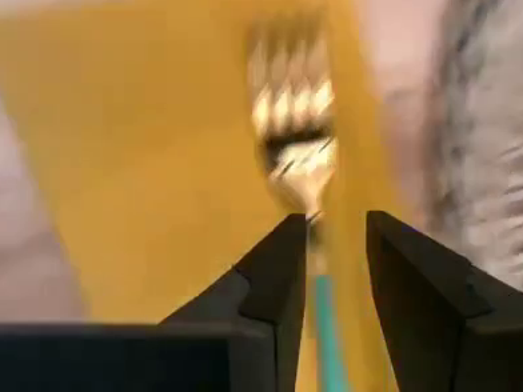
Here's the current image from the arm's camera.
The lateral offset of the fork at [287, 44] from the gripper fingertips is 14 millimetres to the left.
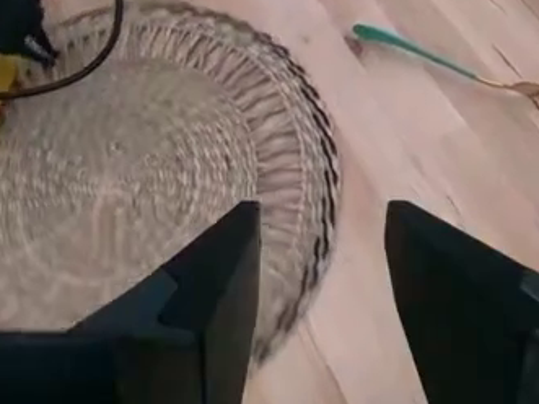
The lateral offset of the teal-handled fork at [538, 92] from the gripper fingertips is 198 millimetres to the right.
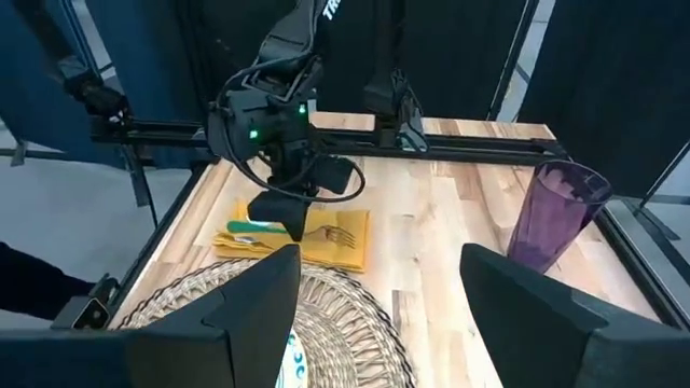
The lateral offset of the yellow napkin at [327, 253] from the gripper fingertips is 41 millimetres to the left.
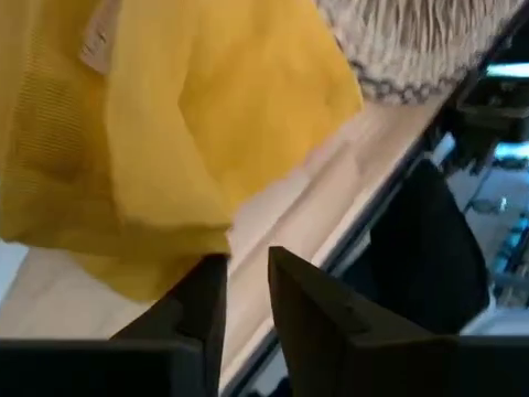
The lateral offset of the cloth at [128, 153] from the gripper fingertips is 35 millimetres to the left.
